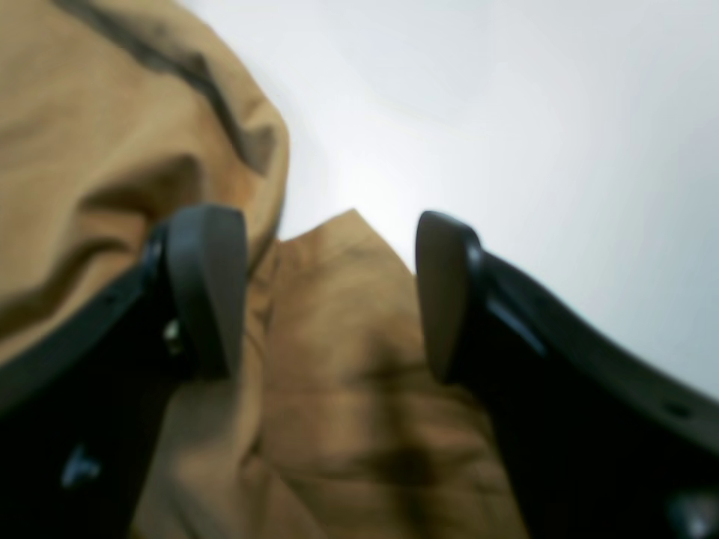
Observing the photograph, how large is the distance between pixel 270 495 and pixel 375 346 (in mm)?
63

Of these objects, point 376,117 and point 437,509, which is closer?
point 437,509

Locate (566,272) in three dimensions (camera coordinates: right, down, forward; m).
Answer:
(0.087, 0.001, 0.180)

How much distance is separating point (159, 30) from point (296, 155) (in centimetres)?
9.8

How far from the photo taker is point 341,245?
0.173 meters

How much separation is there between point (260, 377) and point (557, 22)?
0.823ft

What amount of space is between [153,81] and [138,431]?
0.179 m

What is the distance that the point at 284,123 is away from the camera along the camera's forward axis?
185 millimetres

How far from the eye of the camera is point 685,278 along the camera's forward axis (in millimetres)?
186

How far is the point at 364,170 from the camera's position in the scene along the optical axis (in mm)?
188

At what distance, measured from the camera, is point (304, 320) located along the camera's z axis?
0.161 metres

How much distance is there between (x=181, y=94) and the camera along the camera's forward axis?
189 millimetres

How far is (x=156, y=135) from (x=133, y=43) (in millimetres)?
68

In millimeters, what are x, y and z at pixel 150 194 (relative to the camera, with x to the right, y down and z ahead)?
(-88, -32, 167)

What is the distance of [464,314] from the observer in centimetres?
8.6

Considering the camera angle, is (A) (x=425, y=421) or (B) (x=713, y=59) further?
(B) (x=713, y=59)

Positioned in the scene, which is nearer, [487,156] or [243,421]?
[243,421]

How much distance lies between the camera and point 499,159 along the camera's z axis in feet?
0.653

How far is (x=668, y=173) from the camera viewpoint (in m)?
0.207

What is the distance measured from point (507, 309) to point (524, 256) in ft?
0.364

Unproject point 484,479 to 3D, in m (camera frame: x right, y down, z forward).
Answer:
(0.042, 0.072, 0.144)
